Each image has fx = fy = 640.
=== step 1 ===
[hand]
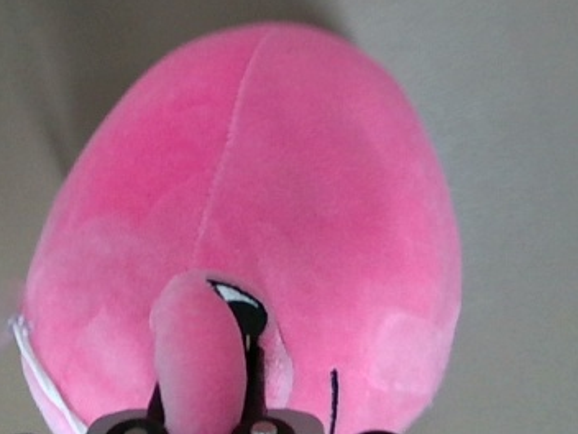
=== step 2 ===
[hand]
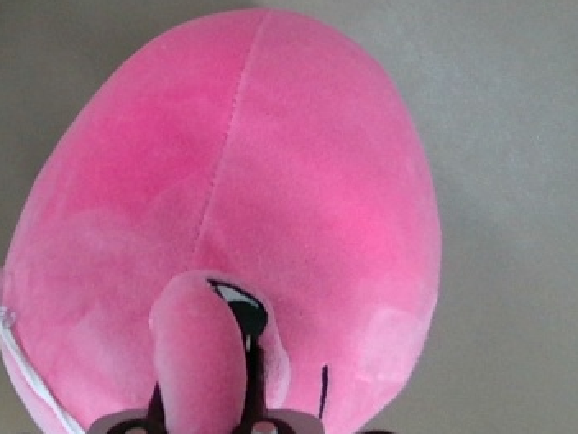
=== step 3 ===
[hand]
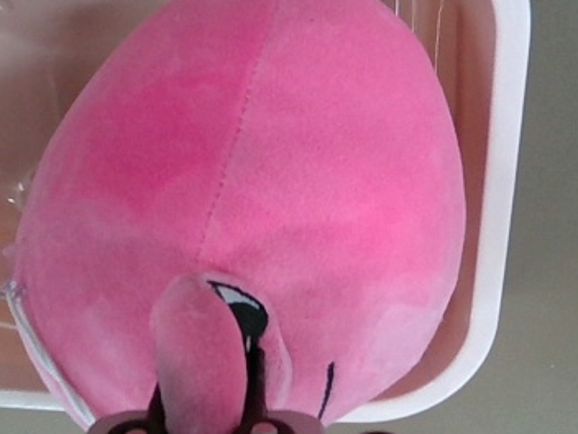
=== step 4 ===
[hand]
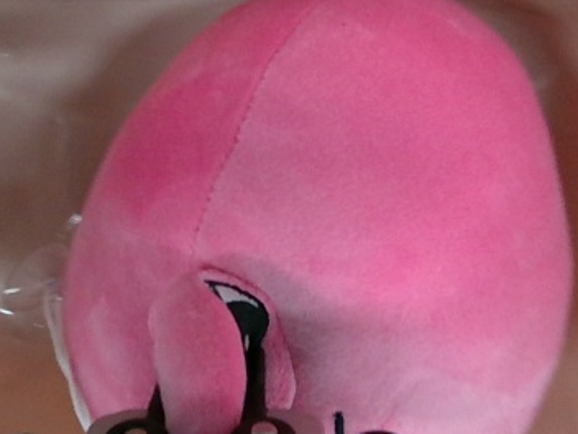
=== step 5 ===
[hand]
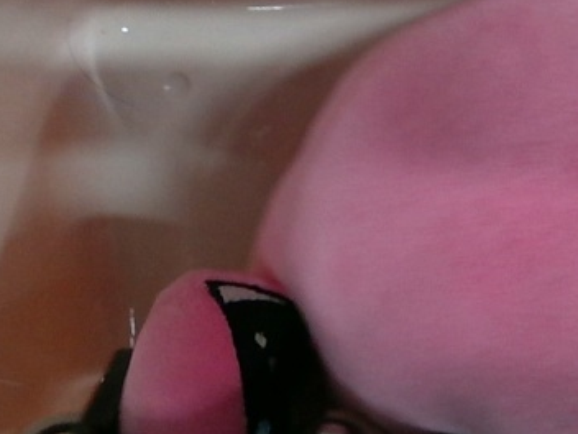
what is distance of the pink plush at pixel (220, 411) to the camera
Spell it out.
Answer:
Five inches
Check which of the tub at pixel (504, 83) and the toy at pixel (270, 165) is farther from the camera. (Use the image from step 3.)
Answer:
The tub
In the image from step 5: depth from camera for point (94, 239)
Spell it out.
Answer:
Nine inches
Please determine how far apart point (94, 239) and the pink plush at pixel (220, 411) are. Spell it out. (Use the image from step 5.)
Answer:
Five inches
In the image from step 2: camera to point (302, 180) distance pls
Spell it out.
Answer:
Eight inches
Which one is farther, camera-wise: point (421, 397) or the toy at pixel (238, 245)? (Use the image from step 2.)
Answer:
Point (421, 397)
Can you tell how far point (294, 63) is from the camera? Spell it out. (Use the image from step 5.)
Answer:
Eight inches
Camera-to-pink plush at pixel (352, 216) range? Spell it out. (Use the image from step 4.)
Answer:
Six inches
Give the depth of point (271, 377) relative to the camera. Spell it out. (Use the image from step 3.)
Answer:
Six inches
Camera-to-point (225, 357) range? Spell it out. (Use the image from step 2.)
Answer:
Six inches
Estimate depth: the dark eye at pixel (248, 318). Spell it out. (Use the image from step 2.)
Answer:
Six inches
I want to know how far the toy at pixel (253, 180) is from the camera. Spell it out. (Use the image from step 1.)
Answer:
Seven inches
